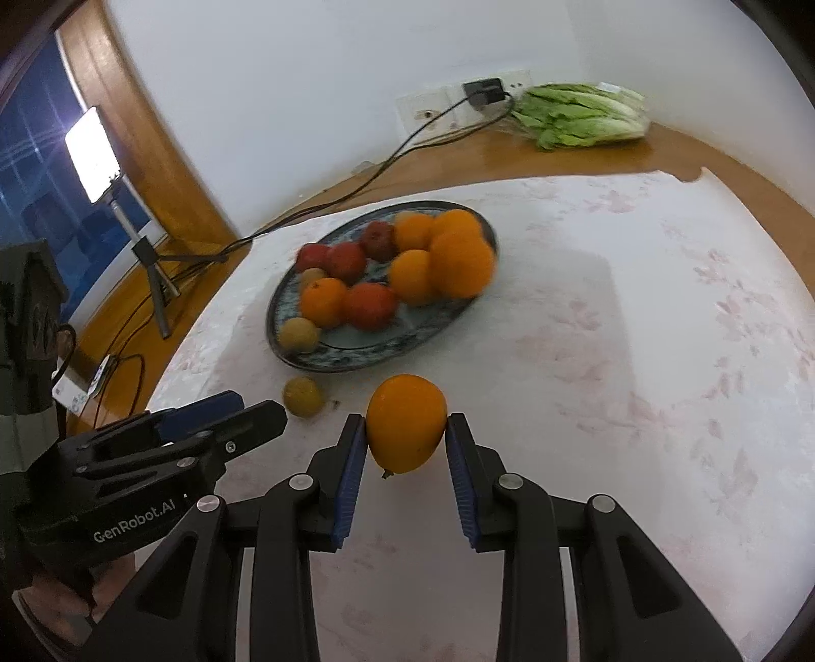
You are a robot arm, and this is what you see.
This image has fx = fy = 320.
Question: How wide does the hand have to open to take the orange located at (406, 419)?
Answer: Looks like 1.2 inches.

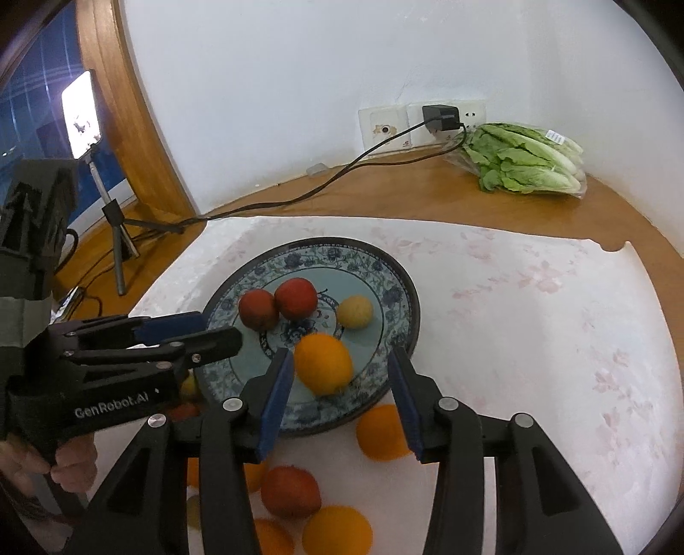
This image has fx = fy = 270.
Question: How wide does the hand have to open to take the small yellow-green fruit located at (355, 311)?
Answer: Looks like 1.0 inches.

